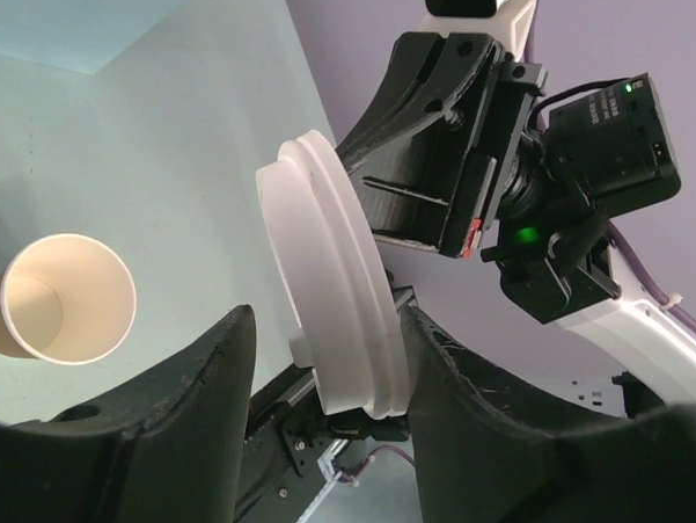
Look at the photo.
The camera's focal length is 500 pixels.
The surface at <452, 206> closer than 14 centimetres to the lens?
No.
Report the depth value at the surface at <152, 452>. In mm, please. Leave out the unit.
64
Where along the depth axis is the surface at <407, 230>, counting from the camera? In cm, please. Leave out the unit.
23.8
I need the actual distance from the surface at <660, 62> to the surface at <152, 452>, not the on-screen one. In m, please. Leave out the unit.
0.754
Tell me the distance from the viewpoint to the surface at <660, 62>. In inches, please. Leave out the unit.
24.8
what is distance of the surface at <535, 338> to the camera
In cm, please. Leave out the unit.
82.5
